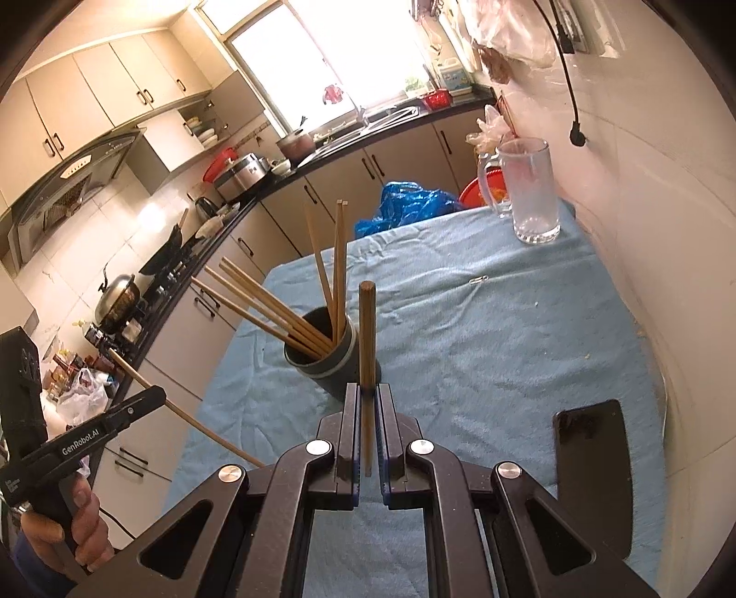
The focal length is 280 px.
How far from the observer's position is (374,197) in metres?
1.446

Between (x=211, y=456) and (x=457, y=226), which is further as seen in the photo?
(x=457, y=226)

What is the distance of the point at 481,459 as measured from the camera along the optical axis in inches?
9.13

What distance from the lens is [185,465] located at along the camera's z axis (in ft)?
1.293

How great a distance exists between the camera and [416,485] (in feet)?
0.223

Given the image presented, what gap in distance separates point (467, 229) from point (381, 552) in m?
0.501

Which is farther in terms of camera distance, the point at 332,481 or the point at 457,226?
the point at 457,226

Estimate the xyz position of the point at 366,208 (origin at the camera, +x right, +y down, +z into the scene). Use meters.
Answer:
(0.020, -0.617, 1.507)

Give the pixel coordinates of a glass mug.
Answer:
(529,193)

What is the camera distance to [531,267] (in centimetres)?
34.7

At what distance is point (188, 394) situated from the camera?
0.991 meters

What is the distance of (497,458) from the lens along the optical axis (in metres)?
0.225

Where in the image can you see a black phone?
(591, 464)

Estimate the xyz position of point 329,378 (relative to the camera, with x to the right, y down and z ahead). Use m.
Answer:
(-0.037, 0.066, 0.300)

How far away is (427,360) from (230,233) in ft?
4.475

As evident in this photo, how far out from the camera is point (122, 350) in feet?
2.826

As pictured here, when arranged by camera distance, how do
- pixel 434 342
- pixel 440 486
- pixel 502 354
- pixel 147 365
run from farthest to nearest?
1. pixel 147 365
2. pixel 434 342
3. pixel 502 354
4. pixel 440 486

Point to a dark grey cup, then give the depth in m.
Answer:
(340, 363), 0.289 m

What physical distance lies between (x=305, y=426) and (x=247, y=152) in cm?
217.2

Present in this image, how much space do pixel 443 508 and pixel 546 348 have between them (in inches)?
11.16
